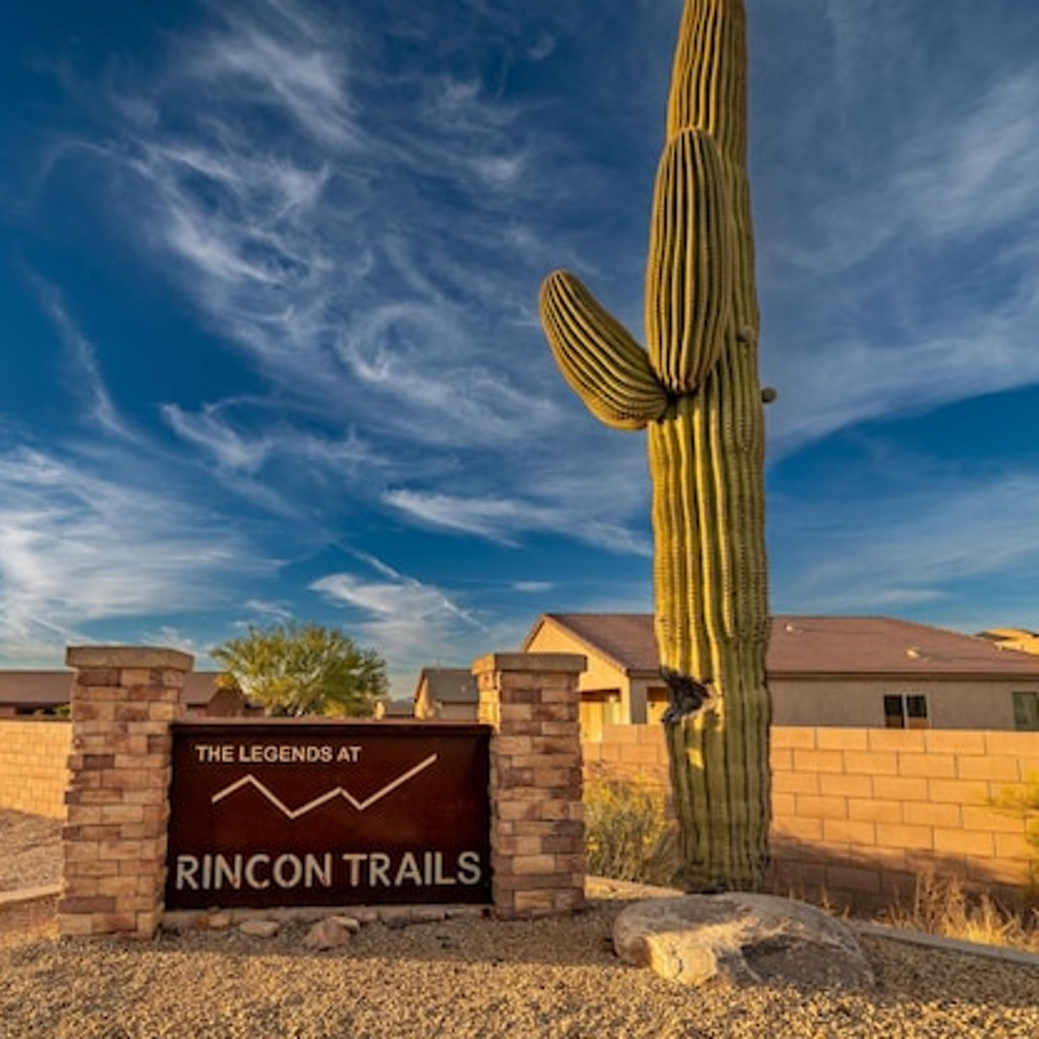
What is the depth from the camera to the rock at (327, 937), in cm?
581.2
